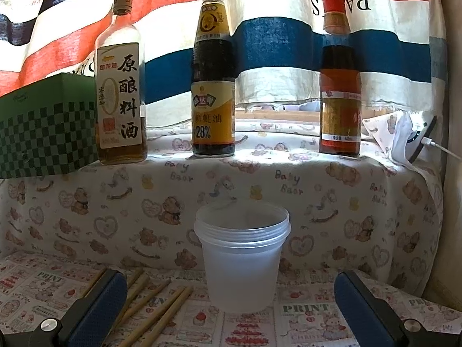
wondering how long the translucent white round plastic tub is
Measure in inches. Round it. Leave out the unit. 5
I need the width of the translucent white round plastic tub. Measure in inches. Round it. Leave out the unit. 3
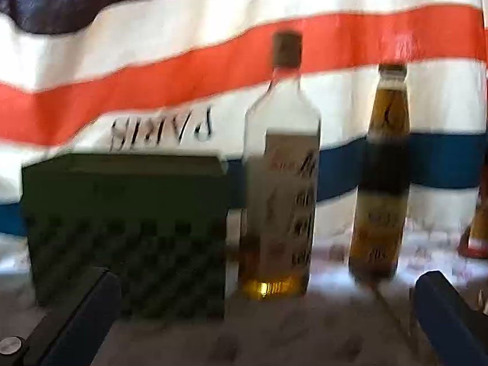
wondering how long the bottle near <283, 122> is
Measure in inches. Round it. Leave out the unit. 10
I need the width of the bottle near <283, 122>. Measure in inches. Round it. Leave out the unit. 3
